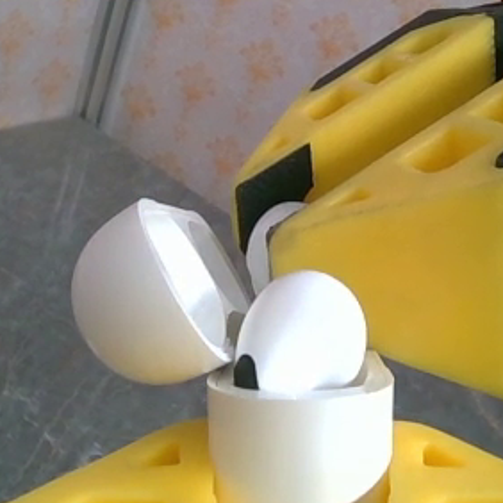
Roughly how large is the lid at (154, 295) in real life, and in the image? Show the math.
Real size ~ 1.9 cm
Endpoints: (113, 218), (197, 376)
Apparent size = sqrt((197 - 113)**2 + (376 - 218)**2) = 179 px
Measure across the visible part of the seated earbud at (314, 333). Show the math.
Real size ~ 1.4 cm
Endpoints: (241, 327), (365, 338)
Apparent size = sqrt((365 - 241)**2 + (338 - 327)**2) = 124 px
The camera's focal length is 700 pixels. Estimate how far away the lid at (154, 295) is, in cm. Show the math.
Distance = focal length * real size / apparent size = 700 * 1.9 / 179 = 7.4 cm
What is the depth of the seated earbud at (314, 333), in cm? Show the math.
Distance = focal length * real size / apparent size = 700 * 1.4 / 124 = 7.9 cm
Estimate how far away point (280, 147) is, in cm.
12.8
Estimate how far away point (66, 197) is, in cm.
69.9
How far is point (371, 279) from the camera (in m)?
0.099
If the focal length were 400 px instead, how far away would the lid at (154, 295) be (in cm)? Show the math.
Distance = focal length * real size / apparent size = 400 * 1.9 / 179 = 4.2 cm
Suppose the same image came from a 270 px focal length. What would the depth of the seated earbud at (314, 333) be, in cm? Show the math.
Distance = focal length * real size / apparent size = 270 * 1.4 / 124 = 3.0 cm
